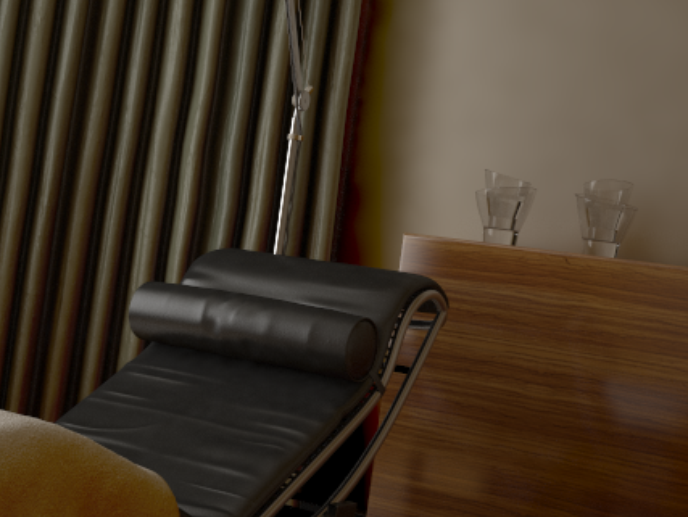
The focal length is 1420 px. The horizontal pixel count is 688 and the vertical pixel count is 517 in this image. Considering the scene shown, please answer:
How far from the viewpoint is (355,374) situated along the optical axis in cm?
285

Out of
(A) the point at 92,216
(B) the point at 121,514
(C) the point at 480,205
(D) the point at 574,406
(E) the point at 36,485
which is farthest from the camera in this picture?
(A) the point at 92,216

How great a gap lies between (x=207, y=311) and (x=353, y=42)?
130 cm

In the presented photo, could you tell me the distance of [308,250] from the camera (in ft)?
13.1

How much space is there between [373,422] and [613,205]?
1.05 meters

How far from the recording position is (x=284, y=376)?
2953 mm

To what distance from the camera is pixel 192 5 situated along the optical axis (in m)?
3.93

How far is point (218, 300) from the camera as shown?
9.81 ft

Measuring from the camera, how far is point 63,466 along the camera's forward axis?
81.9 inches

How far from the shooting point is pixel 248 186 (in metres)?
3.98

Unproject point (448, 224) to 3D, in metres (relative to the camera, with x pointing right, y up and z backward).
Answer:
(0.30, 0.10, -4.06)

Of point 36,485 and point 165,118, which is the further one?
point 165,118

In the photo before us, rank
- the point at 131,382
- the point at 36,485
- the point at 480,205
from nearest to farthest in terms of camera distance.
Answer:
1. the point at 36,485
2. the point at 131,382
3. the point at 480,205

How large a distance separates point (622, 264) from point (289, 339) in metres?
0.89

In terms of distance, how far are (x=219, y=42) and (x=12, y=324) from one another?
0.97 m

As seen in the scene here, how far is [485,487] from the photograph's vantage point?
3.47 m

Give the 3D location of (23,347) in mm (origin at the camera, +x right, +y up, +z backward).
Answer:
(-867, -239, -3835)

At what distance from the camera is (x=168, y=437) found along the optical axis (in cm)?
281

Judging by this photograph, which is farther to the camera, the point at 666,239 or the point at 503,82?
the point at 503,82

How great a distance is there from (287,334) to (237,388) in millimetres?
166

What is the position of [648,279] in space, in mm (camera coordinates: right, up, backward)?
(693, -45, -3303)

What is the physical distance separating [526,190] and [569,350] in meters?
0.45

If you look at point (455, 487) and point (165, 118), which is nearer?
point (455, 487)
